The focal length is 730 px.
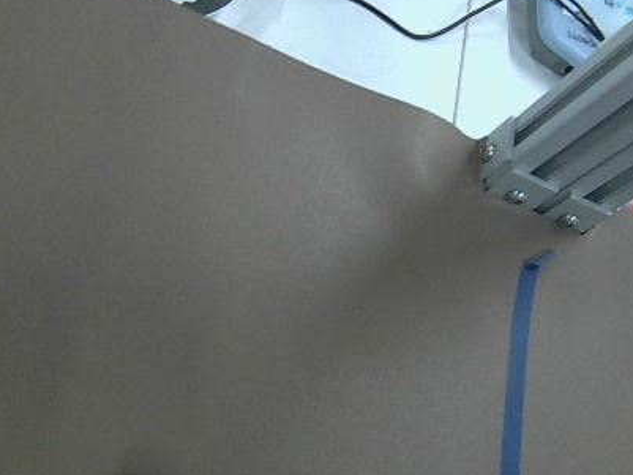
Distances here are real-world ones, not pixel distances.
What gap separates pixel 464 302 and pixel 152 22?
185 millimetres

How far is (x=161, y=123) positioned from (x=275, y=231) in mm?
64

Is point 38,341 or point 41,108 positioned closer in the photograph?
point 38,341

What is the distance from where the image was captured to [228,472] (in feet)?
0.856

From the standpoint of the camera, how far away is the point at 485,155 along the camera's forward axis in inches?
14.09

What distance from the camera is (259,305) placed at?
291 millimetres

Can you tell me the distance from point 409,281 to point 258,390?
3.46 inches

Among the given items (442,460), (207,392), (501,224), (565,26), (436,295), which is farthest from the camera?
(565,26)

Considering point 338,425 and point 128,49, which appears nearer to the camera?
point 338,425

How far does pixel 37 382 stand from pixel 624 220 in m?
0.305

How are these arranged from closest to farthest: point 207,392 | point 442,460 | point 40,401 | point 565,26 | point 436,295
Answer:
1. point 40,401
2. point 207,392
3. point 442,460
4. point 436,295
5. point 565,26

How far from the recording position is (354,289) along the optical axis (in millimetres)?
311

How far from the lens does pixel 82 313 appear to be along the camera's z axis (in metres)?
0.263

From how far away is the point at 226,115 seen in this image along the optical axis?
32.0 centimetres

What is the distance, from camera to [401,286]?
0.321 meters

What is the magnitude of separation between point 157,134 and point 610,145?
0.192m

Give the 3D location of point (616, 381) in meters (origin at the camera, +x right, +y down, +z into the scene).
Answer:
(0.145, 0.070, 0.350)

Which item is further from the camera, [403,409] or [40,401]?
[403,409]

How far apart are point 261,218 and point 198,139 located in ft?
0.139

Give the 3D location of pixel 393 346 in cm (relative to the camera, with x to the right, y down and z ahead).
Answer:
(3.3, 4.6, 30.8)

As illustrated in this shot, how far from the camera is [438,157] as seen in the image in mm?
359

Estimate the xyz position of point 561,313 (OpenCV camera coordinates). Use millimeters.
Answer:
(119, 37, 352)

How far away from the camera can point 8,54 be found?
29.1cm
